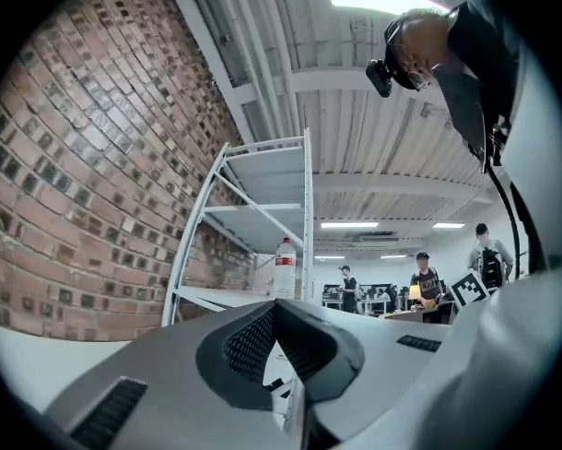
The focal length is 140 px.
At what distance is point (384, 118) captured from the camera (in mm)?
1283

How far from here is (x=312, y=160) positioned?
2.152 m

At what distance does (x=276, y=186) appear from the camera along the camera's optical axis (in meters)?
1.127

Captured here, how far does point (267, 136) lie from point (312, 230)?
156.5 centimetres

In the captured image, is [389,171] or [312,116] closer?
[312,116]

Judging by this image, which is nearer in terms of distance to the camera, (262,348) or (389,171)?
(262,348)

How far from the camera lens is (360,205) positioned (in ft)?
9.961

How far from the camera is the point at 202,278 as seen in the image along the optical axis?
0.760 meters

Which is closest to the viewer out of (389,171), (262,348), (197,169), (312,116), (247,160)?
(262,348)

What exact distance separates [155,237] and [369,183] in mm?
2728

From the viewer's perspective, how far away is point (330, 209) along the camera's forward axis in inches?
134.23

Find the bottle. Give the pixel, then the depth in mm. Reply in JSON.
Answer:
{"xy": [283, 266], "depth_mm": 662}

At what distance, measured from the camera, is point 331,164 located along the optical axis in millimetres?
2167

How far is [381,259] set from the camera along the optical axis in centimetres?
456.7

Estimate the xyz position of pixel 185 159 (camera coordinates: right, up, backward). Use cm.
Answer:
(-51.2, 35.9, -62.4)

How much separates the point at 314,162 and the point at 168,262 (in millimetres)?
2322

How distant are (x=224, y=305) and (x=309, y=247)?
391 mm

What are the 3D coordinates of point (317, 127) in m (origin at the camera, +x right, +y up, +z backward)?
(0.493, 1.304, -1.628)
